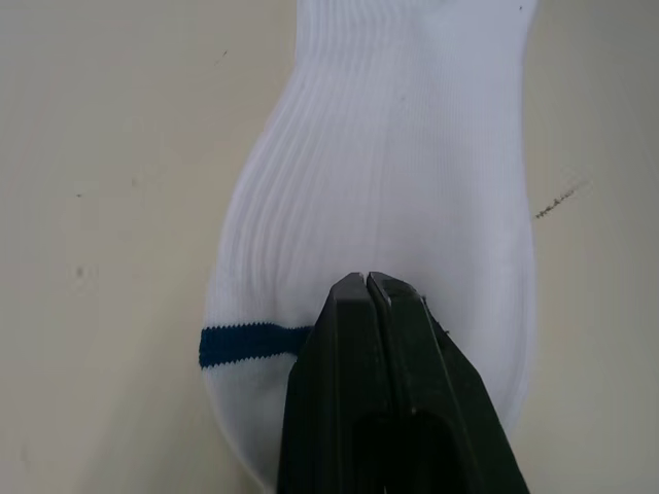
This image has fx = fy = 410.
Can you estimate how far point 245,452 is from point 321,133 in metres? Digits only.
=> 0.082
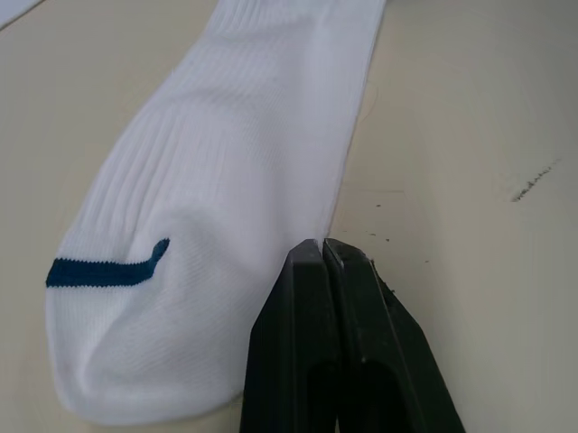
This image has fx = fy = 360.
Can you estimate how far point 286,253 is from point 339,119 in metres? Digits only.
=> 0.053
